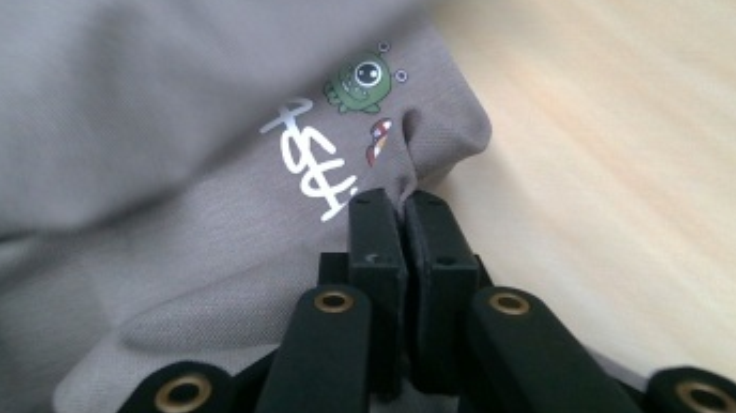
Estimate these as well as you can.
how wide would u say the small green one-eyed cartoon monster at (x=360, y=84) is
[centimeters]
1.5 cm
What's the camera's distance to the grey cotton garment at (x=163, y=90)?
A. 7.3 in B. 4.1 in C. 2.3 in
B
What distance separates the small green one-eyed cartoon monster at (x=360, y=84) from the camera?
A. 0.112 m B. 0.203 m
A
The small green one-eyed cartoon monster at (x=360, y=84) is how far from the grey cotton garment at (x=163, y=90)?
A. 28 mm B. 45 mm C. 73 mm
B
